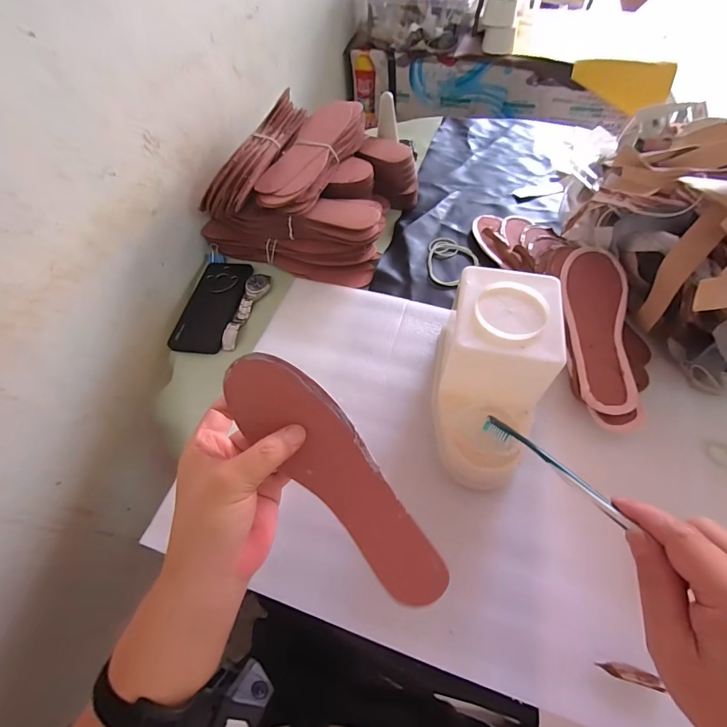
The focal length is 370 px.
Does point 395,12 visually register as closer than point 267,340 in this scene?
No

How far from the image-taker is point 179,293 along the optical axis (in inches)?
21.94

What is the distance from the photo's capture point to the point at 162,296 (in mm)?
528

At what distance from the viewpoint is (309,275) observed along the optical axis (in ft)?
1.804

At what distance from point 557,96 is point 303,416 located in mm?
1026

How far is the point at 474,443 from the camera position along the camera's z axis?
1.164 feet

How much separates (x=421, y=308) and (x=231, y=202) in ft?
0.949

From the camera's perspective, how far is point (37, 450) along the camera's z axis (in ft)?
1.365

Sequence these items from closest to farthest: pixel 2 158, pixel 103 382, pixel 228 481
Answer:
pixel 228 481 < pixel 2 158 < pixel 103 382

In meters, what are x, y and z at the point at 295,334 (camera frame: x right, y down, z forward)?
(-0.089, -0.039, 0.484)

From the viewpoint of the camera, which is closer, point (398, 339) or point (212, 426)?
point (212, 426)

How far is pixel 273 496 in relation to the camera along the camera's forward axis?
30.6 centimetres

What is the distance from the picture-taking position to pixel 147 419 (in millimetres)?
549

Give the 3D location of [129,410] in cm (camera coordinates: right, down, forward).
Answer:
(-33.1, 6.6, 51.8)

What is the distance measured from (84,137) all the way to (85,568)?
1.769 feet

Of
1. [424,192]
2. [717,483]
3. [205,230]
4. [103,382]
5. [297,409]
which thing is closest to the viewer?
[297,409]

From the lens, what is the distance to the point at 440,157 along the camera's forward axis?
705 mm

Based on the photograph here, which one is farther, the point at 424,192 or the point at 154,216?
the point at 424,192

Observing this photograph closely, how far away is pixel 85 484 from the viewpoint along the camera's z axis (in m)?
0.483

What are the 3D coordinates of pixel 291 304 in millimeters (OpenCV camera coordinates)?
(-99, -82, 509)

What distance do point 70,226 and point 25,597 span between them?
0.444 metres

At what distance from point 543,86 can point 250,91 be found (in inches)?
26.82

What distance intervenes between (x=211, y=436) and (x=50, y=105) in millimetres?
354
